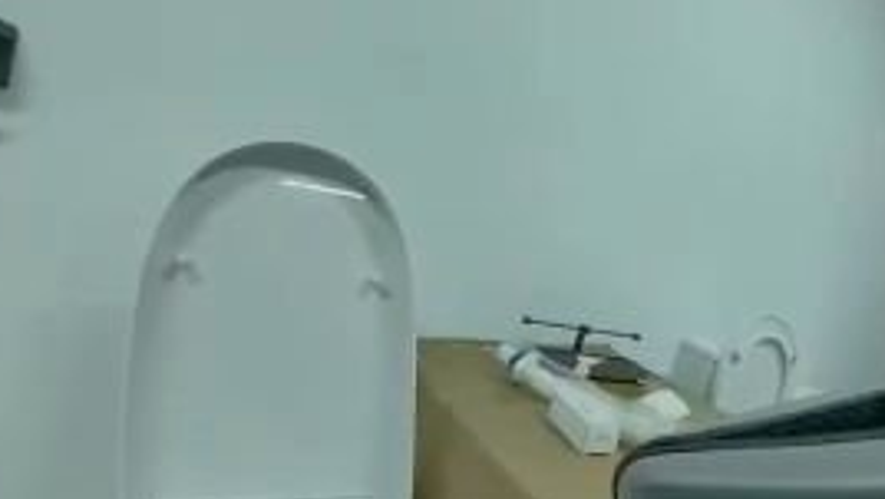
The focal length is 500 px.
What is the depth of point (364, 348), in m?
0.695
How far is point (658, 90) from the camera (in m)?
1.099
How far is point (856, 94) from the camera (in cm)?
149.0
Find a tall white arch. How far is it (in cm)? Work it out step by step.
Location: (272, 335)
Edge pixels: (127, 381), (414, 381)
Apparent span = 414 - 127 = 287 px
Actual span: about 37.7 cm
Distance from the camera = focal length * actual span / apparent span = 500 * 37.7 / 287 = 65.7 cm
